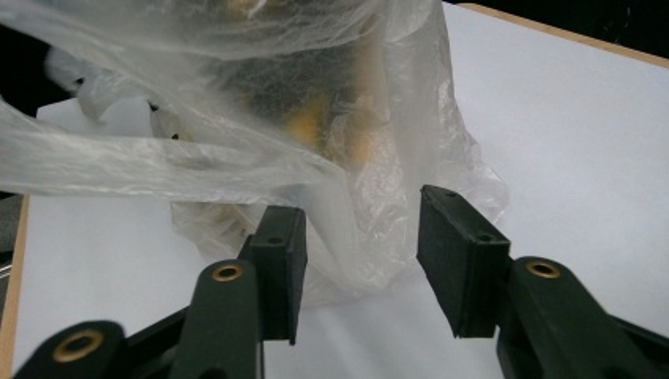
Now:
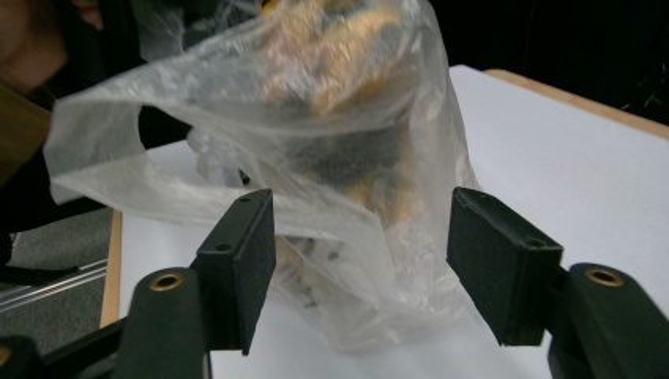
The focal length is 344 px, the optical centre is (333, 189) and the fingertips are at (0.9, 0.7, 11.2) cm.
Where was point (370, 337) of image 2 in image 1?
[327, 295]
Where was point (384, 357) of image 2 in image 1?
[341, 313]
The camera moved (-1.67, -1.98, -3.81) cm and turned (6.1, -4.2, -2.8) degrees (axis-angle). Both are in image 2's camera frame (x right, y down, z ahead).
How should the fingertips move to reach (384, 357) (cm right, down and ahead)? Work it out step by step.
Match in image 1: (341, 313)
Lens distortion: small
Corrected for the turn = (341, 313) rotated by (-6.1, 4.2, 2.8) degrees = (360, 358)
Disparity in x = 360 - 384 = -24 px
Pixels from centre = 360 - 333 = 27 px
Depth = (focal length * move right - pixels from centre * move ahead) / disparity = (344 * (-1.67) - 27 * (-3.81)) / (-24) = (-574.48 - (-102.87)) / (-24) = -471.61 / (-24) = 19.7 cm
Right of the camera = (x - centre x) * depth / focal length = (384 - 333) * 19.7 / 344 = 2.9 cm
Down from the camera = (y - centre y) * depth / focal length = (357 - 189) * 19.7 / 344 = 9.6 cm
Offset = (right, down, depth) - fingertips = (2.9, 9.6, 19.7) - (0.9, 0.7, 11.2) = (2.0, 8.9, 8.5) cm
Is that point where the fingertips would close? no
